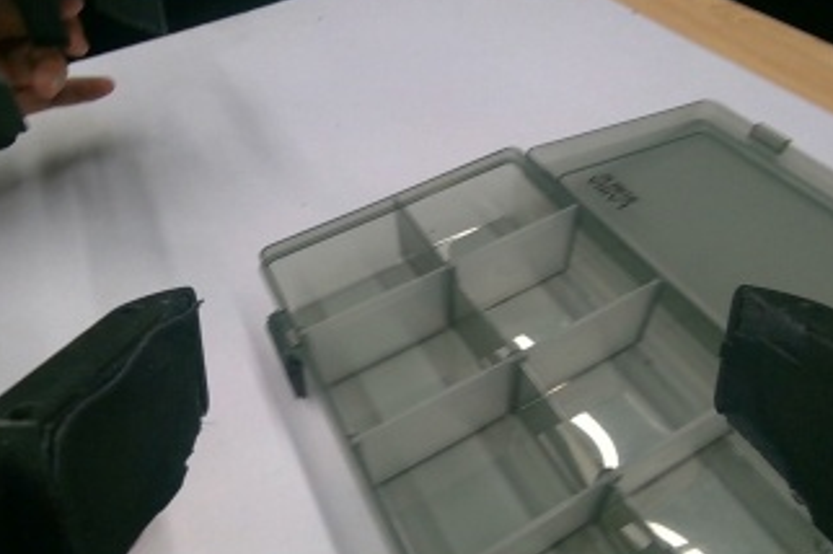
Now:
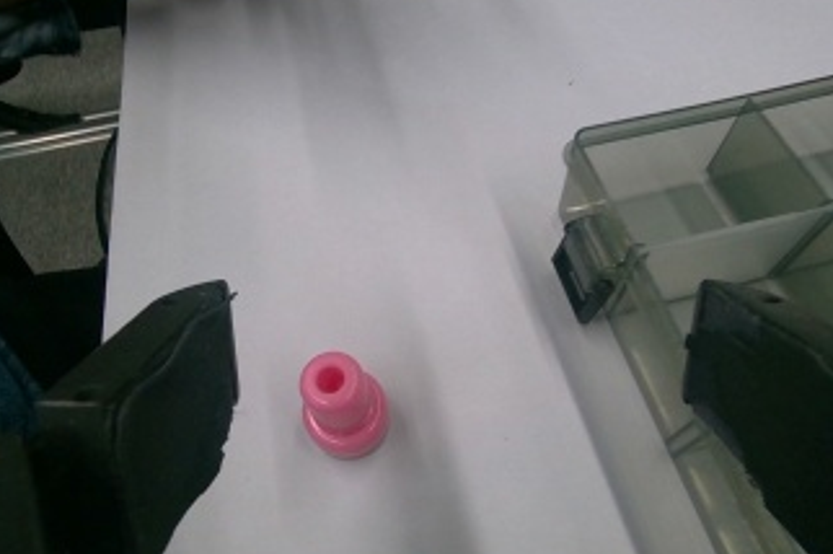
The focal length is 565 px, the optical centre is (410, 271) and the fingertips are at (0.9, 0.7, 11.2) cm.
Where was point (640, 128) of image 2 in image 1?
[314, 237]
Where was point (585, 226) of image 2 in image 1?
[273, 322]
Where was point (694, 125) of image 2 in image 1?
[360, 225]
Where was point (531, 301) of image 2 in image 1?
[266, 387]
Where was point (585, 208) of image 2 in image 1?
[275, 309]
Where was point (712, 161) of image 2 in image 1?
[402, 247]
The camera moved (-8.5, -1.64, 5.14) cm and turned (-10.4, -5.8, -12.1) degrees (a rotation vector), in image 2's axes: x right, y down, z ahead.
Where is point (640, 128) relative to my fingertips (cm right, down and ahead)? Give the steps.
In image 1: (314, 237)
Lens distortion: small
Corrected for the turn = (314, 237) rotated by (10.4, 5.8, 12.1) degrees = (390, 119)
Shift in x = 390 - 640 = -250 px
Pixels from centre = 390 - 410 = -20 px
Depth = (focal length · move right - pixels from centre · move ahead) / shift = (565 · (-8.5) - (-20) · 5.14) / (-250) = (-4802.5 - (-102.8)) / (-250) = -4699.7 / (-250) = 18.8 cm
Right of the camera = (x - centre x) · depth / focal length = (640 - 410) · 18.8 / 565 = 7.7 cm
Down from the camera = (y - centre y) · depth / focal length = (128 - 271) · 18.8 / 565 = -4.8 cm
From the fingertips = (right, down, depth) - fingertips = (7.7, -4.8, 18.8) - (0.9, 0.7, 11.2) = (6.8, -5.5, 7.6) cm
If I closed now, would that point be between the fingertips? no
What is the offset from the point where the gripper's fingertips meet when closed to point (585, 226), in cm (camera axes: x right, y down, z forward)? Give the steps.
In image 1: (273, 322)
Lens distortion: small
Corrected for the turn = (273, 322) rotated by (10.4, 5.8, 12.1) degrees = (335, 196)
Shift in x = 335 - 585 = -250 px
Pixels from centre = 335 - 410 = -75 px
Depth = (focal length · move right - pixels from centre · move ahead) / shift = (565 · (-8.5) - (-75) · 5.14) / (-250) = (-4802.5 - (-385.5)) / (-250) = -4417 / (-250) = 17.7 cm
Right of the camera = (x - centre x) · depth / focal length = (585 - 410) · 17.7 / 565 = 5.5 cm
Down from the camera = (y - centre y) · depth / focal length = (226 - 271) · 17.7 / 565 = -1.4 cm
From the fingertips = (right, down, depth) - fingertips = (5.5, -1.4, 17.7) - (0.9, 0.7, 11.2) = (4.6, -2.1, 6.5) cm
If I closed now, would that point be between the fingertips? no
